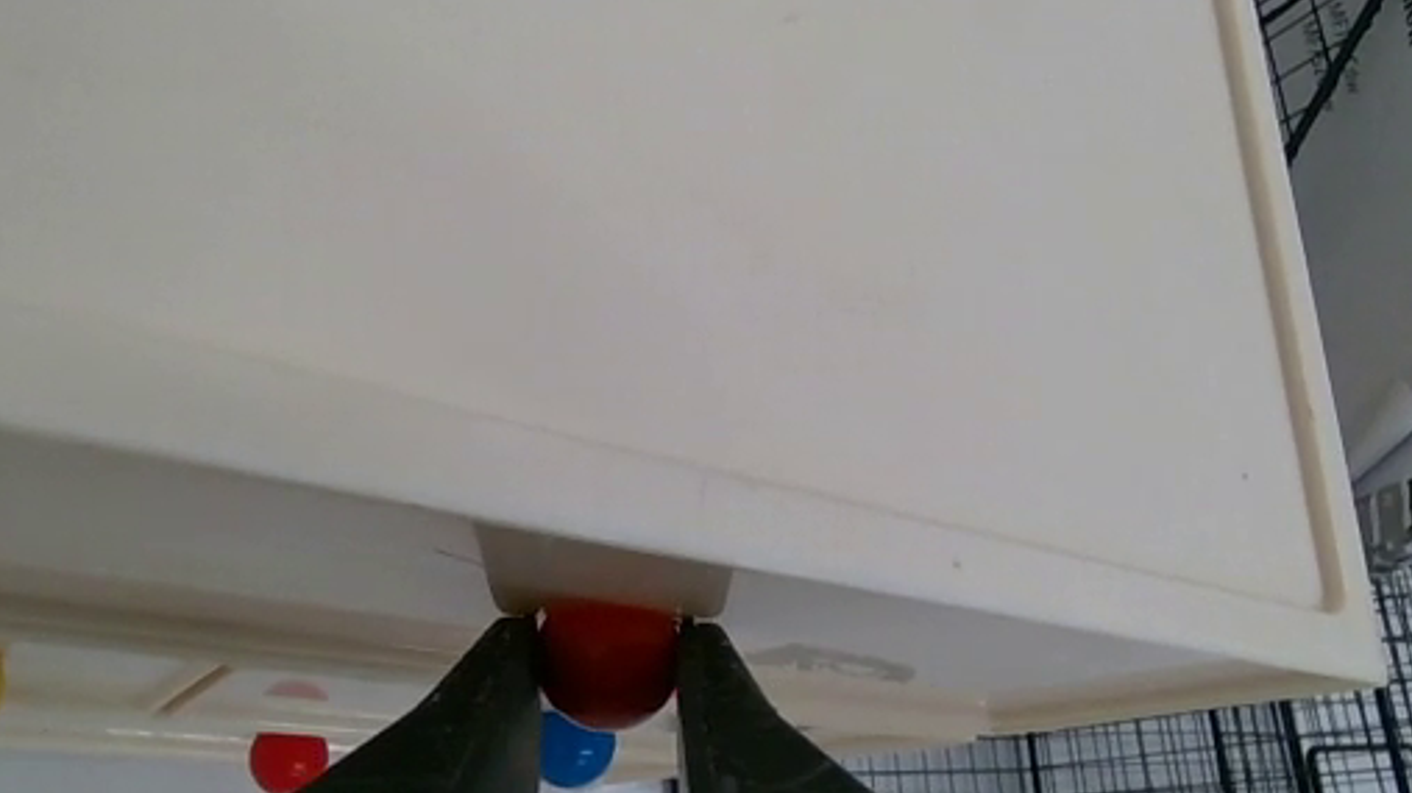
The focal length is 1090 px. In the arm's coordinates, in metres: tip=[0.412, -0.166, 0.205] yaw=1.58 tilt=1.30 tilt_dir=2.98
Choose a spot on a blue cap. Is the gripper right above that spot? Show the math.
Blue cap: pixel (575, 752)
Where the gripper would land: (605, 643)
Gap right in the picture ≈ 0.032 m, after correcting for the viewing angle (in raw pixels, the point is left of the landing spot)
Gap up in the picture ≈ -0.003 m
Picture right, in the arm's axes = (cos(yaw), sin(yaw)) = (cos(1.58), sin(1.58)) = (-0.009, 1.000)
Picture up, in the arm's axes = (-sin(yaw), cos(yaw)) = (-1.000, -0.009)
Move = gap right × picture right + gap up × picture up = 0.032 × (-0.009, 1.000) + (-0.003) × (-1.000, -0.009) = (0.003, 0.032) m
Target = tip + move = (0.412, -0.166) + (0.003, 0.032) = (0.415, -0.134) m
Distance to move = √(0.003² + 0.032²) = 0.032 m
Lined up (within 0.02 m)? 0.032 ≥ 0.02, so no
